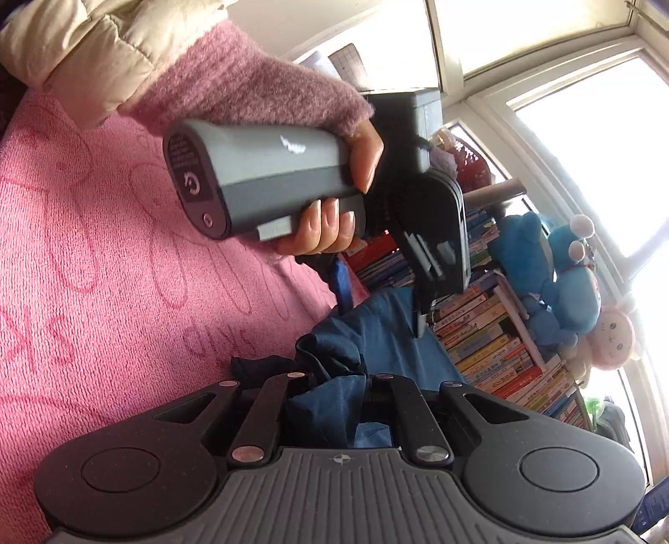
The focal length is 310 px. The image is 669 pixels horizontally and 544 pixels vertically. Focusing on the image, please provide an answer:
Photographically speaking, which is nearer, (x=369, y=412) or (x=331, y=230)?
(x=369, y=412)

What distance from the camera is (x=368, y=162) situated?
144mm

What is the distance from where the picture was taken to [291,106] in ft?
0.366

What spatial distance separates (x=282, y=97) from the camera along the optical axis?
0.108 meters

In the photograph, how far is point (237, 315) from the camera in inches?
6.56

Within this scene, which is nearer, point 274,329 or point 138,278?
point 138,278

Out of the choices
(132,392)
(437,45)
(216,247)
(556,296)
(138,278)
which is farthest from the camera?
(437,45)

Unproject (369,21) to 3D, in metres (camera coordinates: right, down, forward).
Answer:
(0.058, -0.568, 0.482)

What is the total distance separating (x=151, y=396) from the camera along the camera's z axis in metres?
0.087

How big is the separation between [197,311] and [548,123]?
3.635ft

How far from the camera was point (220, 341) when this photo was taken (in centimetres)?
14.0

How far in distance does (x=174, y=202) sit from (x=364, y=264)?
0.453 meters

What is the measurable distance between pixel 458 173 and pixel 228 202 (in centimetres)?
60.5

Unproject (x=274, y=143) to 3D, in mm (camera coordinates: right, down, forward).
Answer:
(-25, -53, 104)

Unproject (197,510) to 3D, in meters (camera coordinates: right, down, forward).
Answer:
(-0.024, 0.037, 0.038)

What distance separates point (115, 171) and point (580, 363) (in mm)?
797

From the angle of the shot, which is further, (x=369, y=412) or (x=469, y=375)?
(x=469, y=375)

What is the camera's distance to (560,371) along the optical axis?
20.84 inches

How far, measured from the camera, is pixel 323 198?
0.138 metres

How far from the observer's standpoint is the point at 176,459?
0.050 metres

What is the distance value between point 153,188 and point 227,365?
10.6 cm

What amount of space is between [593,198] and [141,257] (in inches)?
37.77

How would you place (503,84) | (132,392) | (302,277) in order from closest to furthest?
1. (132,392)
2. (302,277)
3. (503,84)
